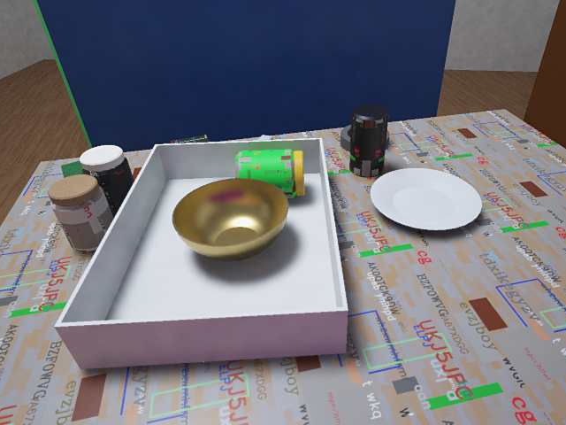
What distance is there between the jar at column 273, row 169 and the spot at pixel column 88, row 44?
approximately 0.730 meters
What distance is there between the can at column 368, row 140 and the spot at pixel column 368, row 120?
approximately 0.037 meters
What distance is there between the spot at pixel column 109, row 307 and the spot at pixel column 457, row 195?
approximately 0.563 meters
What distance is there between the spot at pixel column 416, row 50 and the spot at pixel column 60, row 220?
approximately 1.071 meters
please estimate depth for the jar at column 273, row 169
approximately 0.670 meters
